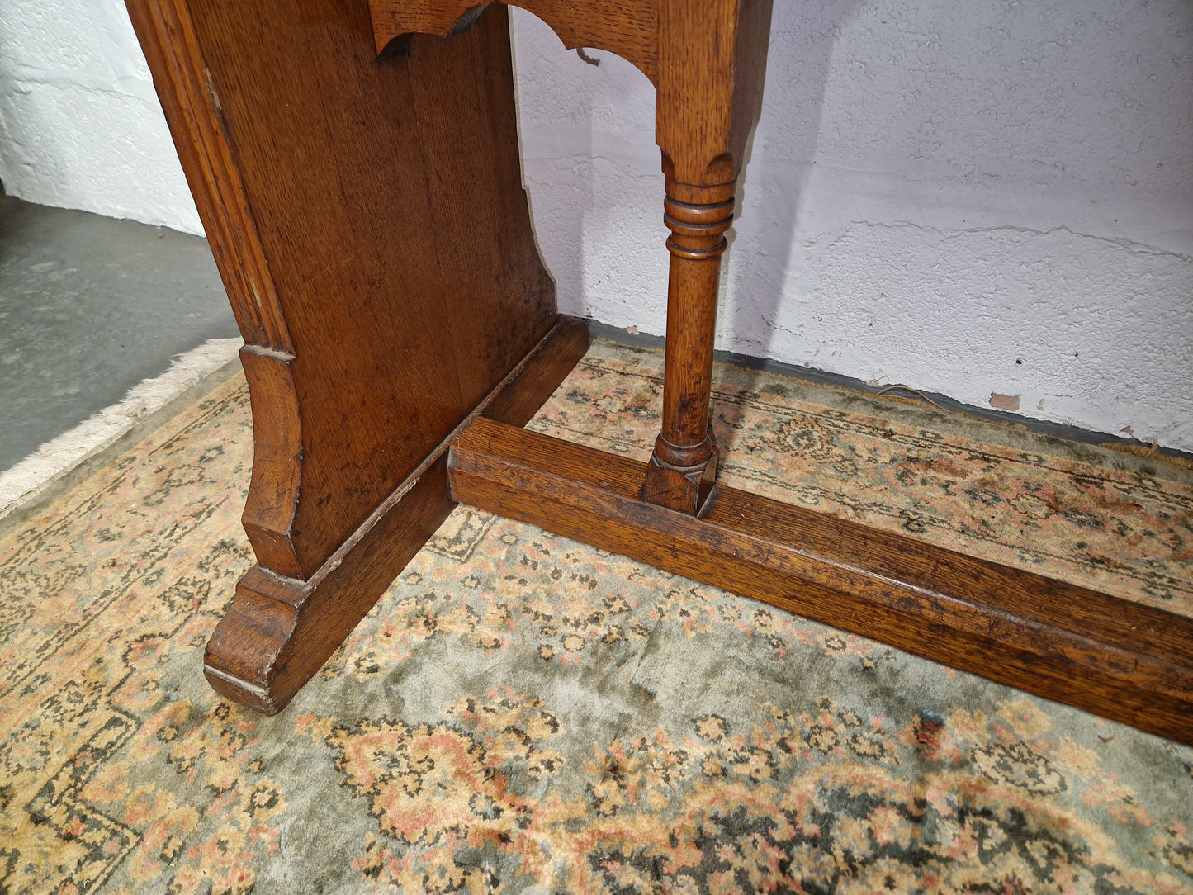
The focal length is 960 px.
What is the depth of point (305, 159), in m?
0.634
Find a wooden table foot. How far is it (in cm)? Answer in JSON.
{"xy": [365, 561], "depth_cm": 77.0}
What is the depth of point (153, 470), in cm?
94.0
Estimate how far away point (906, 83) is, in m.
0.810
